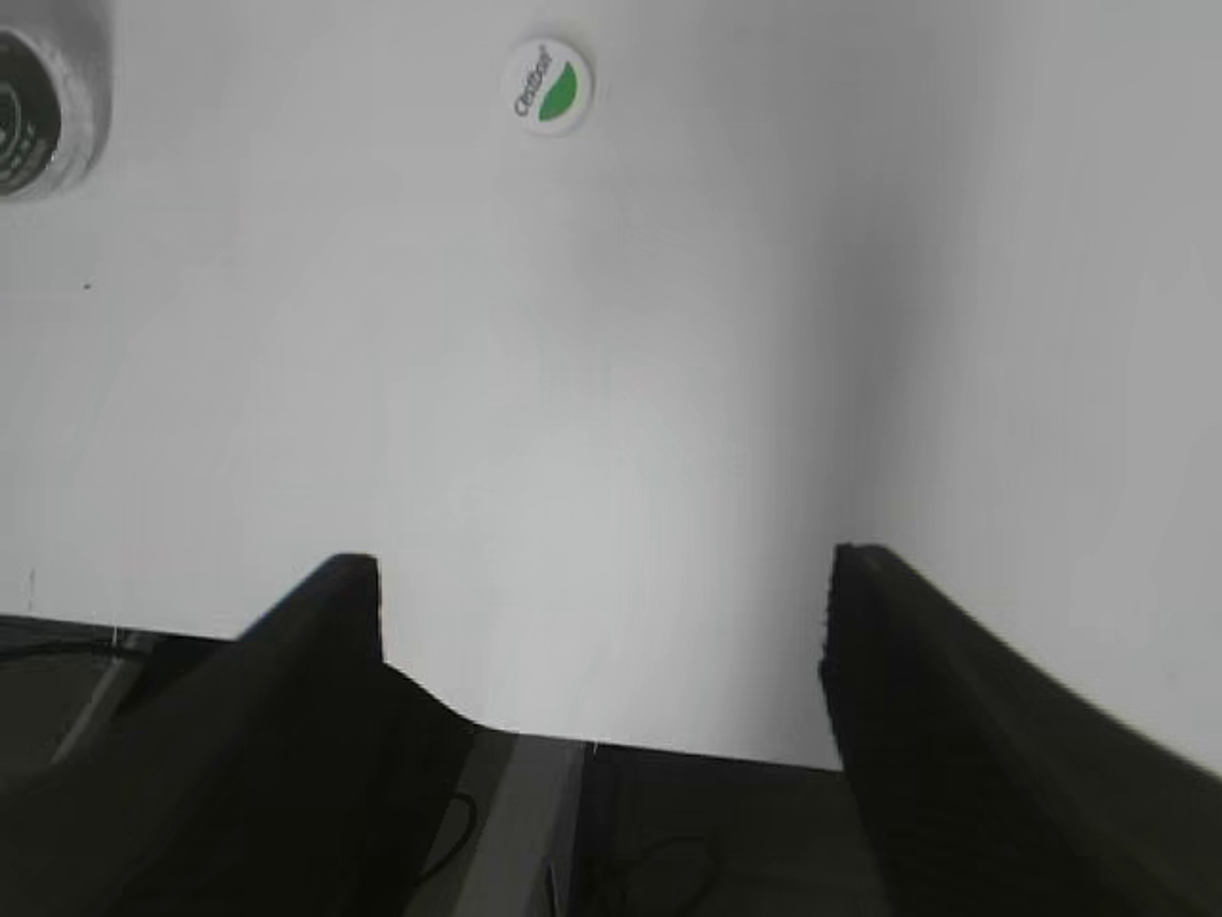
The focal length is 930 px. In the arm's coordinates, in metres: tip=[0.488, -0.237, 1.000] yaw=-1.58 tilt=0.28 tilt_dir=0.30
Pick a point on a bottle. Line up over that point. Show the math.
Bottle: pixel (52, 39)
Where the gripper would land: (646, 396)
Offset right in the image: about -0.201 m
Offset up in the image: about 0.121 m
Image right, in the arm's axes = (cos(yaw), sin(yaw)) = (cos(-1.58), sin(-1.58)) = (-0.009, -1.000)
Image up, in the arm's axes = (-sin(yaw), cos(yaw)) = (1.000, -0.009)
Move = offset right * image right + offset up * image up = -0.201 * (-0.009, -1.000) + 0.121 * (1.000, -0.009) = (0.123, 0.200) m
New position = tip + move = (0.488, -0.237) + (0.123, 0.200) = (0.611, -0.037) m
Distance to move = sqrt(0.123^2 + 0.200^2) = 0.235 m
Lined up to begin with (within 0.02 m)? 0.235 >= 0.02, so no
